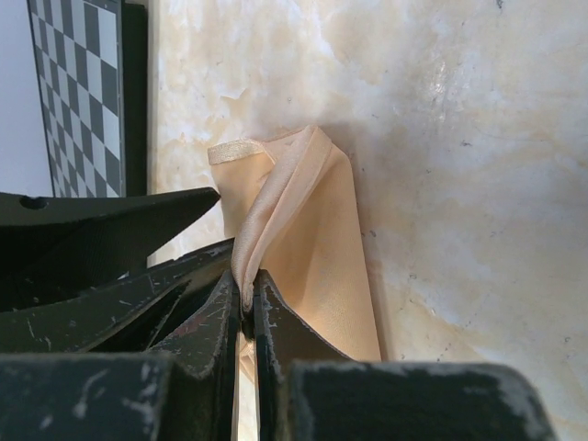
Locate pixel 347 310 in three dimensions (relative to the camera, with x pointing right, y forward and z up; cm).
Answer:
(2.1, 16.0, -3.6)

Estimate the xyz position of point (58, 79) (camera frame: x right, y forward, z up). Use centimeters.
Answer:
(-25.4, 40.7, 15.3)

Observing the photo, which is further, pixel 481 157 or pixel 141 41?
pixel 141 41

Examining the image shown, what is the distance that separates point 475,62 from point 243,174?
0.103 m

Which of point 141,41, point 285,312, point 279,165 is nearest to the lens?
point 285,312

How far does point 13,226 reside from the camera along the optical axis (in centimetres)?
12.6

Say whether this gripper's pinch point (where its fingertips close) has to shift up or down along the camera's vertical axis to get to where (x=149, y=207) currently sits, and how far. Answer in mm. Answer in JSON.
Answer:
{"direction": "up", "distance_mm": 27}

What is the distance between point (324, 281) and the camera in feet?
0.521

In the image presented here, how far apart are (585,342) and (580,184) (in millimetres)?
43

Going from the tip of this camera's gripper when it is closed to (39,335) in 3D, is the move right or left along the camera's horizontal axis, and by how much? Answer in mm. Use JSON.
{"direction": "left", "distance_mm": 55}

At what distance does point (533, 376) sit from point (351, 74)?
4.61 inches

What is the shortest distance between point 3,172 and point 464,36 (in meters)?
0.689

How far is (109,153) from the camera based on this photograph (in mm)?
325

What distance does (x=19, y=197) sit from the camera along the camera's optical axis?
13.6 centimetres

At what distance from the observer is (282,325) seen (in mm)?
92

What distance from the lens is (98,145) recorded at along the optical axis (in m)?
0.344

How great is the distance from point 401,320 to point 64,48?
15.50 inches

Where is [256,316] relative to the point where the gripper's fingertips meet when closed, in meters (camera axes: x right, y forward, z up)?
(0.007, -0.049, -0.002)

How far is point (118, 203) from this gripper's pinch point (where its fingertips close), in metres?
0.064

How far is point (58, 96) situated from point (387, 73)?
0.418 metres

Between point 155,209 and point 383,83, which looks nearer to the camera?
point 383,83

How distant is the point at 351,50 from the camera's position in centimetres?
15.0

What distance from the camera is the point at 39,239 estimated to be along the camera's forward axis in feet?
0.448

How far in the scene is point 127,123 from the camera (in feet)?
0.948

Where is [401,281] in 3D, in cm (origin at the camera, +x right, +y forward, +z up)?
(4.1, 15.5, -2.3)

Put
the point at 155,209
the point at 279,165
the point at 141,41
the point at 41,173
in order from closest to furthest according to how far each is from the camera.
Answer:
the point at 279,165 → the point at 155,209 → the point at 141,41 → the point at 41,173

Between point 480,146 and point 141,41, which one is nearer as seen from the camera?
point 480,146
